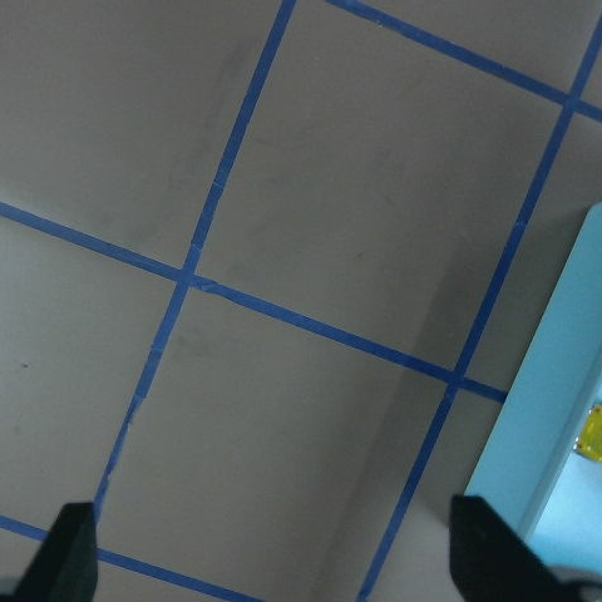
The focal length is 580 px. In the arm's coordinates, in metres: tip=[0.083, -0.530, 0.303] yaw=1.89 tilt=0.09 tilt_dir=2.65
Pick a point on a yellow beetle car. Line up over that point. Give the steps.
Yellow beetle car: pixel (601, 442)
Going straight down, the gripper lands at: (218, 353)
Offset right in the image ≈ 0.307 m
Offset up in the image ≈ -0.077 m
Image right, in the arm's axes = (cos(yaw), sin(yaw)) = (cos(1.89), sin(1.89)) = (-0.314, 0.949)
Image up, in the arm's axes = (-sin(yaw), cos(yaw)) = (-0.949, -0.314)
Move = offset right · image right + offset up · image up = 0.307 · (-0.314, 0.949) + (-0.077) · (-0.949, -0.314) = (-0.023, 0.316) m
New position = tip + move = (0.083, -0.530) + (-0.023, 0.316) = (0.060, -0.214) m
Distance to move = √((-0.023)² + 0.316²) = 0.317 m
Lined up before the move (within 0.02 m)? 0.317 ≥ 0.02, so no
